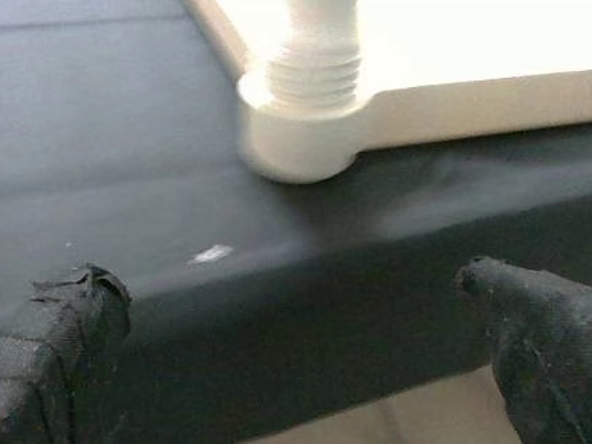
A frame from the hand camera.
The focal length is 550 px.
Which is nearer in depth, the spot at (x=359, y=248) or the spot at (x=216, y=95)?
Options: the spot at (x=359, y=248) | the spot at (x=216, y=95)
the spot at (x=359, y=248)
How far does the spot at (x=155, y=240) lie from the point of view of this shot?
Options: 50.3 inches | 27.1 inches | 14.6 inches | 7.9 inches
7.9 inches
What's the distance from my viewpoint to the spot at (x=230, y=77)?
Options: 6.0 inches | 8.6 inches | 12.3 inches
12.3 inches
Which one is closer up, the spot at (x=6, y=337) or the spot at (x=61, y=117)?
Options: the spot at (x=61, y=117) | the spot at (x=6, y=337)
the spot at (x=6, y=337)
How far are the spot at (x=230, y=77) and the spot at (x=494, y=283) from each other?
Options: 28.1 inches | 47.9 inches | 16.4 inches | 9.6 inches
9.6 inches
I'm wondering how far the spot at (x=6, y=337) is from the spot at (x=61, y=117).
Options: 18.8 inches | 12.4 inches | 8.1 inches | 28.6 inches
8.1 inches
